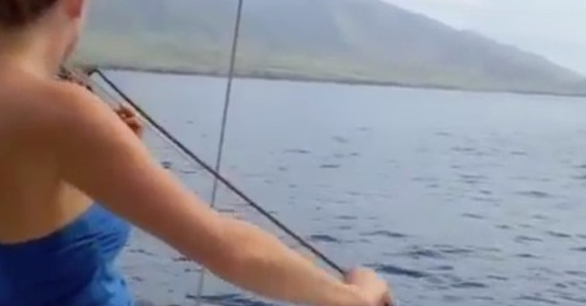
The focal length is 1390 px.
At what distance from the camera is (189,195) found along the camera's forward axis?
3.21ft

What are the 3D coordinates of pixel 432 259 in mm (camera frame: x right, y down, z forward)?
(2043, 1560, 20379)

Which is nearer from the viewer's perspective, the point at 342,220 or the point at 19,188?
the point at 19,188

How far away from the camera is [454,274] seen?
18.9 m

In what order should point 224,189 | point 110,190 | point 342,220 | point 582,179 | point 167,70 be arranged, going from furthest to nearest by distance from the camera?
point 582,179 → point 342,220 → point 167,70 → point 224,189 → point 110,190

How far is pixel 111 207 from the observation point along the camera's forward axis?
98 cm

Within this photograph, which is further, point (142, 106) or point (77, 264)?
point (142, 106)

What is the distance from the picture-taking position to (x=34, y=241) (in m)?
1.01

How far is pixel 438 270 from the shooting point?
63.7ft

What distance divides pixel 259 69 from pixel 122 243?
7434 millimetres

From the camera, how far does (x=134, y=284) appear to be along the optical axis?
1439 cm

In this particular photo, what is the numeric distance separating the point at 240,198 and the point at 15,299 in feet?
2.10

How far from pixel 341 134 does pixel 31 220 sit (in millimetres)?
29391

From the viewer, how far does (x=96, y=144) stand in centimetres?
96

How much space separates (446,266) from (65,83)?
18.8m

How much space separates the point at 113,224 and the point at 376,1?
78.8 feet

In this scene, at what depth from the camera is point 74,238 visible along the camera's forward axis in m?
1.02

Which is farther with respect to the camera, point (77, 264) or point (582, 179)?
point (582, 179)

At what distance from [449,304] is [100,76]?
16.0m

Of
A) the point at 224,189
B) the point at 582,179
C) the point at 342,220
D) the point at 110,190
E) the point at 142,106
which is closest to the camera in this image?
the point at 110,190

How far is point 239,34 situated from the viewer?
209cm

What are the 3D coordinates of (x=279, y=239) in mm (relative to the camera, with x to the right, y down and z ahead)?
(-10, 65, 1051)

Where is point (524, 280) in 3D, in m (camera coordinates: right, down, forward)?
(3.27, 1.80, 19.62)
